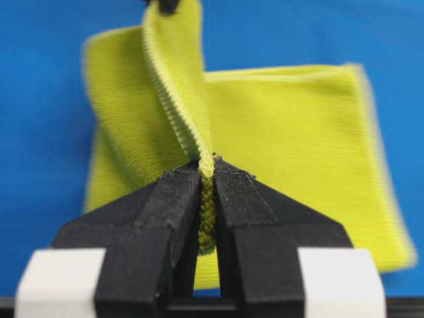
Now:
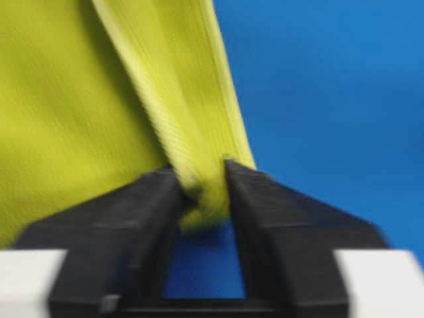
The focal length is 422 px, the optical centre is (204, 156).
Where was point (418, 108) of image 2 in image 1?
out of view
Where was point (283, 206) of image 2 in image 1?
on the gripper
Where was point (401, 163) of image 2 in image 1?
out of view
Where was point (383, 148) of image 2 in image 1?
out of view
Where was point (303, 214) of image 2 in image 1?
on the gripper
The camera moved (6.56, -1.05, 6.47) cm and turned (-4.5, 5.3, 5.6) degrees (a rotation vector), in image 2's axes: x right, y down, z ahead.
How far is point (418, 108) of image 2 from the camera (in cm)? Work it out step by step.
Same point in image 1: out of view, so can't triangulate
Depth by eye ≈ 15.5 cm
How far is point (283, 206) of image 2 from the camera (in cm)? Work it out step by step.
Same point in image 1: it moves with the camera, so can't triangulate
Depth by eye ≈ 9.3 cm
